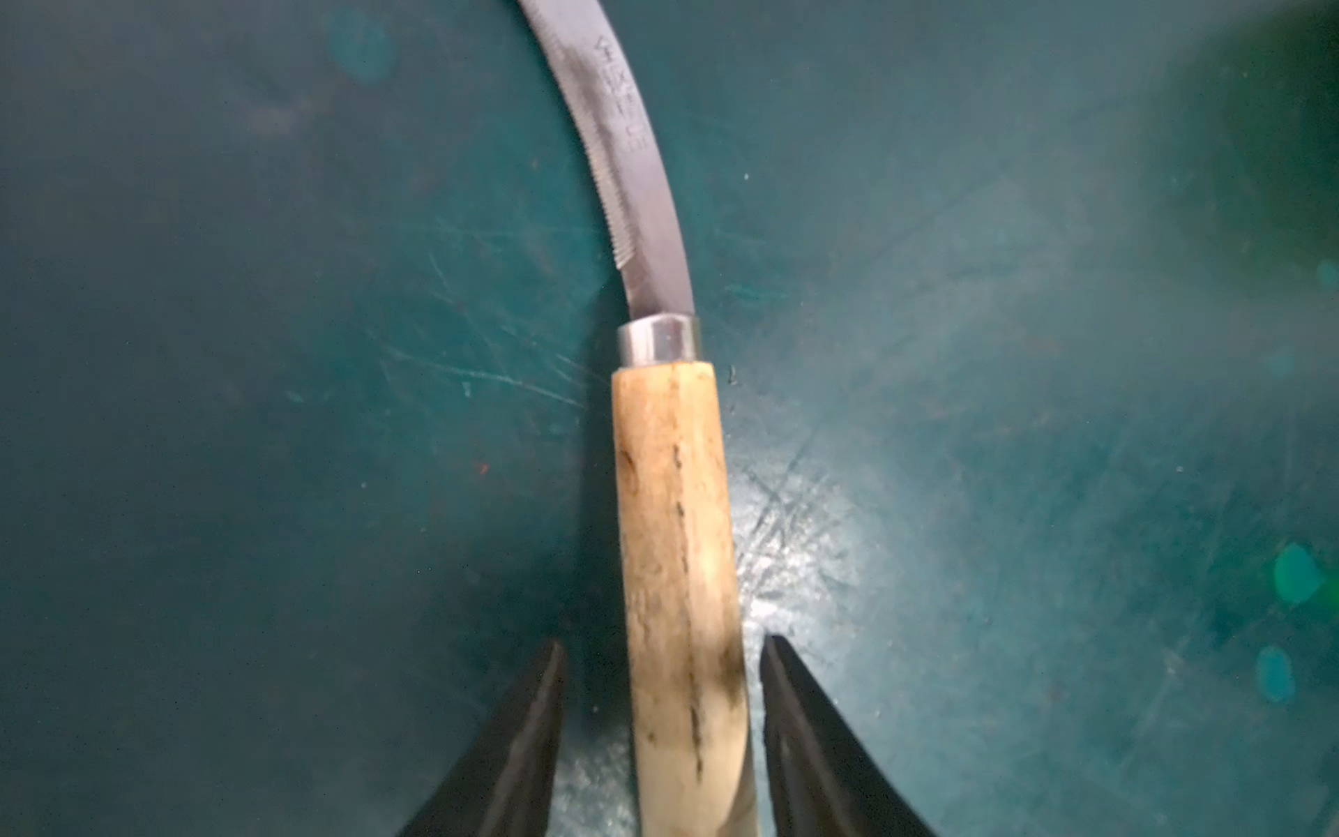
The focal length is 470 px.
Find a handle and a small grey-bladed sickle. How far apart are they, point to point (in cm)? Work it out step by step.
Handle: pixel (681, 582), depth ≈ 8.0 cm
Small grey-bladed sickle: pixel (625, 172), depth ≈ 9.3 cm
Offset across the image ≈ 7.3 cm
Depth offset = 9.3 - 8.0 = 1.3 cm
Straight-line distance = sqrt(offset across the image^2 + depth offset^2) = sqrt(7.3^2 + 1.3^2) = 7.4 cm
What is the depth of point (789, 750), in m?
0.070
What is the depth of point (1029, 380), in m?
0.121
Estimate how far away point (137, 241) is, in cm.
8.1
